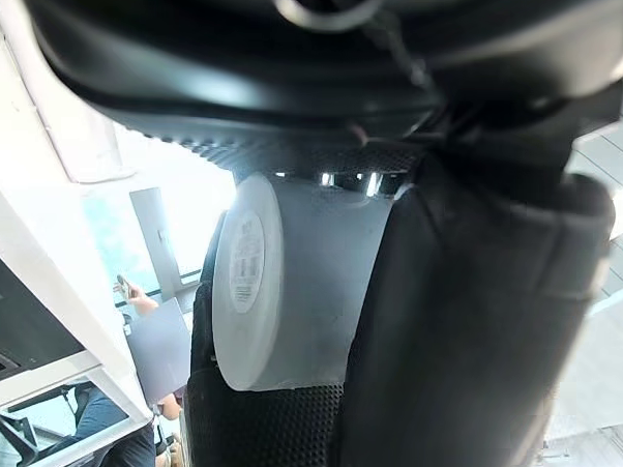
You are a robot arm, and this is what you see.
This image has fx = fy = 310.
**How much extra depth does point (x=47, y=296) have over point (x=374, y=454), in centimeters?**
38.3 cm

